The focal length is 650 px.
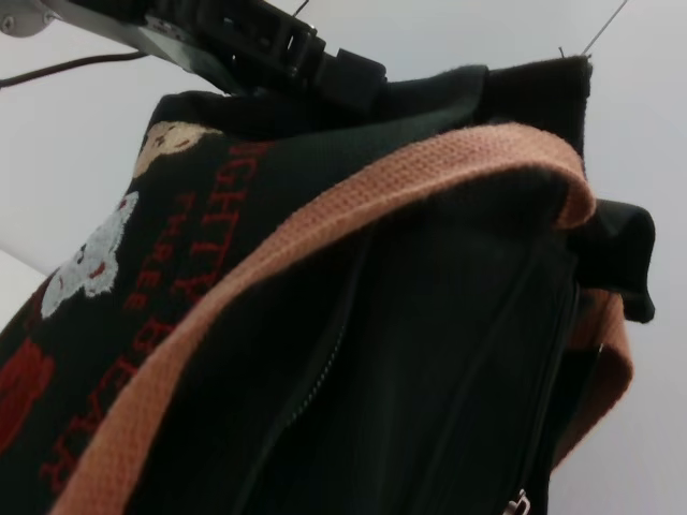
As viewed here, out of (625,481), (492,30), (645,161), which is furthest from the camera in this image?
(492,30)

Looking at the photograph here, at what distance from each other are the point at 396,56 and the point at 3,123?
1.451 ft

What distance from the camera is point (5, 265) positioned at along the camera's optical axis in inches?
29.79

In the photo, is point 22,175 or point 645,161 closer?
point 645,161

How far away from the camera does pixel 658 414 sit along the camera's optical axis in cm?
49.5

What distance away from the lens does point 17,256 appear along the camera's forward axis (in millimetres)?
799

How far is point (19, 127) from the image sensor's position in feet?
2.409

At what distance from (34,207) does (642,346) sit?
678 mm

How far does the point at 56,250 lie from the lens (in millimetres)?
825

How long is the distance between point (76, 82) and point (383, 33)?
0.356m

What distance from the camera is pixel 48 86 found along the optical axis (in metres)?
0.730

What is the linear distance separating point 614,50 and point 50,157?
0.630 m

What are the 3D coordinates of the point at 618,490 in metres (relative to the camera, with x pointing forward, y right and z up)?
(0.483, 0.197, -0.171)

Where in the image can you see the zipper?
[312,380]

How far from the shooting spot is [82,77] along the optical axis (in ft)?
2.450

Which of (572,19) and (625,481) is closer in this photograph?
(625,481)

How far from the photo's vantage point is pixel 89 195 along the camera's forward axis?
32.06 inches

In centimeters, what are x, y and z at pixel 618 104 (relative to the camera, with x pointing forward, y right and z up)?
(62.4, 25.5, 14.7)
